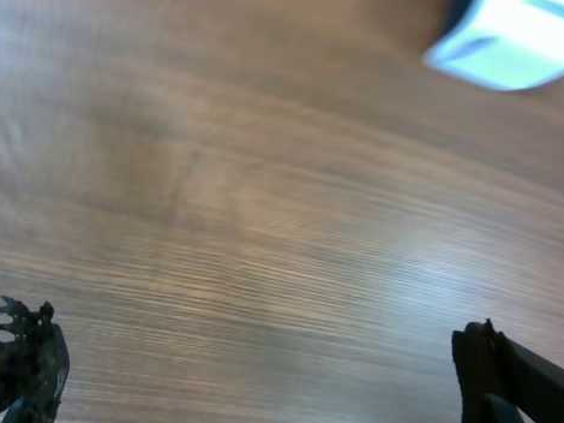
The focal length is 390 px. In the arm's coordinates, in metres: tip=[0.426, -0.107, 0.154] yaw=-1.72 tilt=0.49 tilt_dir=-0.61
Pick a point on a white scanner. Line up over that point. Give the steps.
White scanner: pixel (523, 36)
Where the gripper would land: (205, 253)
Offset right in the picture ≈ 0.187 m
Offset up in the picture ≈ 0.136 m
Picture right, in the arm's axes = (cos(yaw), sin(yaw)) = (cos(-1.72), sin(-1.72)) = (-0.149, -0.989)
Picture up, in the arm's axes = (-sin(yaw), cos(yaw)) = (0.989, -0.149)
Move = offset right · picture right + offset up · picture up = 0.187 · (-0.149, -0.989) + 0.136 · (0.989, -0.149) = (0.107, -0.205) m
Target = tip + move = (0.426, -0.107) + (0.107, -0.205) = (0.533, -0.312) m
Length of the move = √(0.107² + (-0.205)²) = 0.231 m
Lined up before the move (within 0.02 m)? 0.231 ≥ 0.02, so no
